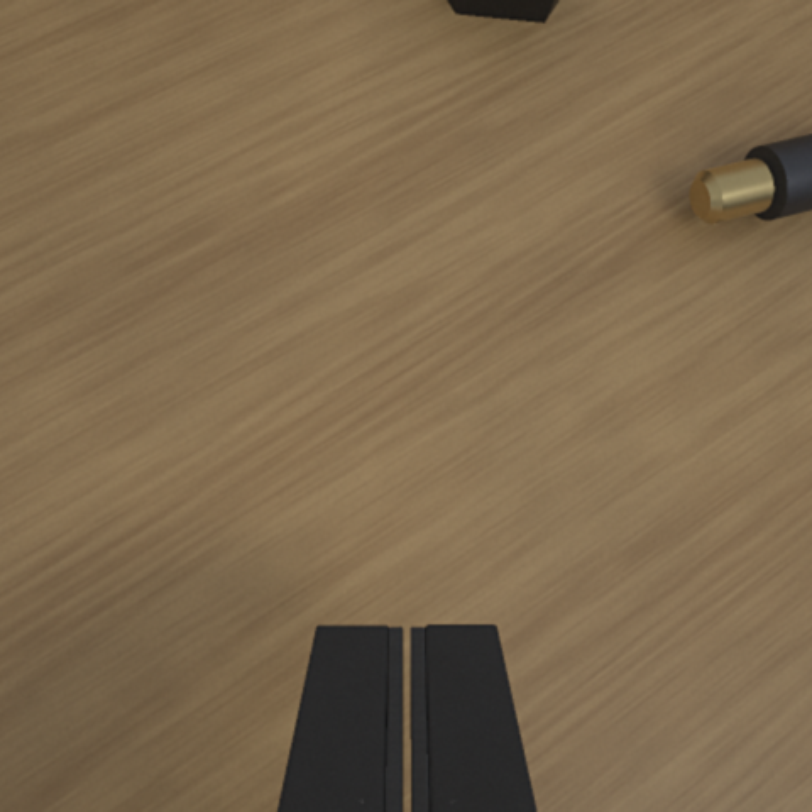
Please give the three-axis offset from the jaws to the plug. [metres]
0.073 to the right, 0.039 up, 0.083 forward

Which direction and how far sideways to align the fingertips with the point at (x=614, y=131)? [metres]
0.042 to the right

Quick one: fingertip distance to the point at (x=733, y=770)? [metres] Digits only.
0.072

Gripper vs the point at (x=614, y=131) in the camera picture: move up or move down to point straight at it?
up

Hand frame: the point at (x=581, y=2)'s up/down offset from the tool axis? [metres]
0.065 up

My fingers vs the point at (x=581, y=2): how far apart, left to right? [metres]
0.037 to the right

